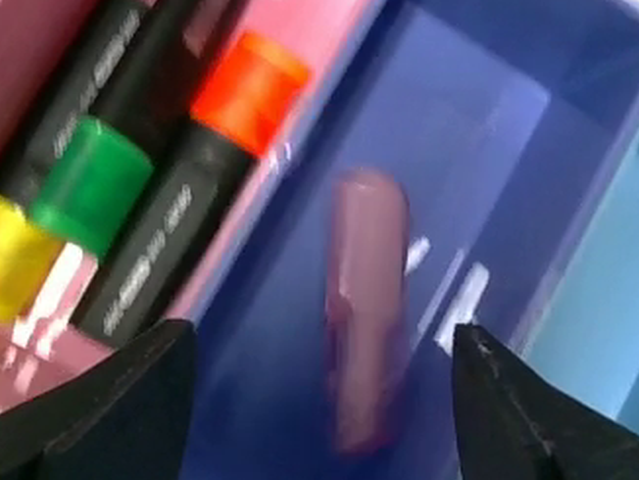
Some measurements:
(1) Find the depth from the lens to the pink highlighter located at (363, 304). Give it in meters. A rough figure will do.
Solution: roughly 0.23m
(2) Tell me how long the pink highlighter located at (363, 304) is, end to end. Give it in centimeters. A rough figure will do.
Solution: roughly 9cm
